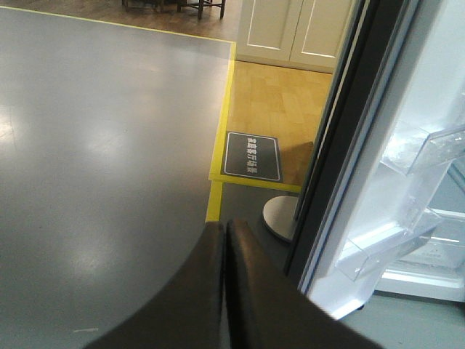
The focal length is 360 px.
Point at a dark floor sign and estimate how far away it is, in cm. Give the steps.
Pixel: (251, 154)
Edge pixels: (225, 152), (279, 160)
Span in pixels = sqrt((279 - 225)^2 + (160 - 152)^2) = 55 px
True span: about 28.8 cm
Depth = focal length * true span / span in pixels = 360 * 28.8 / 55 = 188.5 cm
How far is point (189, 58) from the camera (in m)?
3.16
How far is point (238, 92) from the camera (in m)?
2.64
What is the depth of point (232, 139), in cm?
204.0
